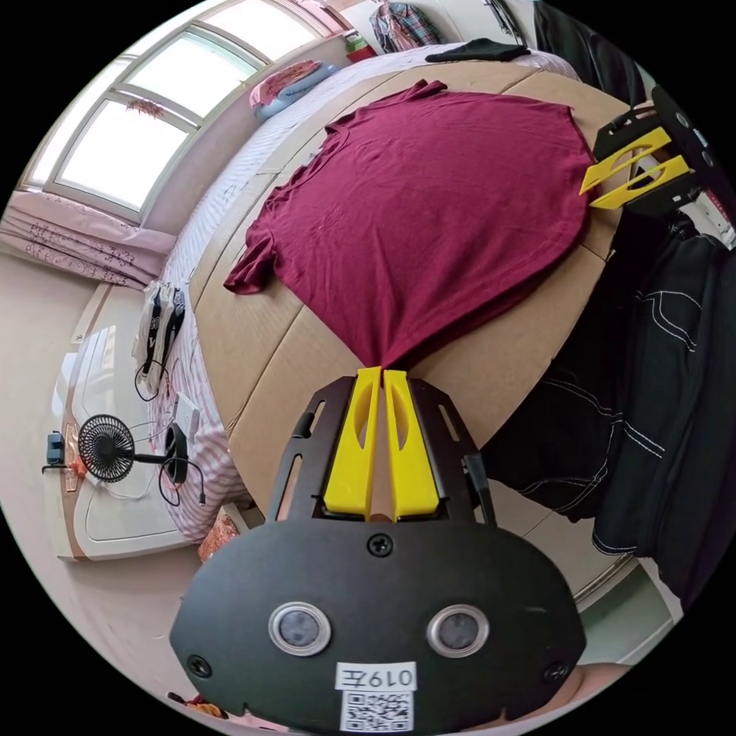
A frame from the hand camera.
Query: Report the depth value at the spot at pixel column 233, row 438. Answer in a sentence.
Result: The camera sees the spot at pixel column 233, row 438 at a depth of 33.2cm.
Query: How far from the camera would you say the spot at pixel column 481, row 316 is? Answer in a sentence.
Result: The spot at pixel column 481, row 316 appears at a camera distance of 17.4cm.
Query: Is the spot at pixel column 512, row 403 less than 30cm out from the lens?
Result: Yes.
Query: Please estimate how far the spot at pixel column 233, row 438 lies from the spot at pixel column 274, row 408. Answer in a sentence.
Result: The vector from the spot at pixel column 233, row 438 to the spot at pixel column 274, row 408 has a length of 13.2cm.
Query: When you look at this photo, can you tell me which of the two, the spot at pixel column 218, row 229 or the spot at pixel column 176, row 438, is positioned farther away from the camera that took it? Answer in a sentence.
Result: Looking at the spot at pixel column 218, row 229 and the spot at pixel column 176, row 438, the one further back is the spot at pixel column 218, row 229.
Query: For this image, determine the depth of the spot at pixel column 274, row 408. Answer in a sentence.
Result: The picture puts the spot at pixel column 274, row 408 at a depth of 28.2cm.
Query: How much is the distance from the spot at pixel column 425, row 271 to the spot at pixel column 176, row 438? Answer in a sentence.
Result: The spot at pixel column 176, row 438 lies at a distance from the spot at pixel column 425, row 271 of about 70.7cm.
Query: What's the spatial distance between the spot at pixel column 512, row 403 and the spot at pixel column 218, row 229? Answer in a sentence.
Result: In the real scene, the spot at pixel column 512, row 403 and the spot at pixel column 218, row 229 are separated by 97.8cm, point to point.
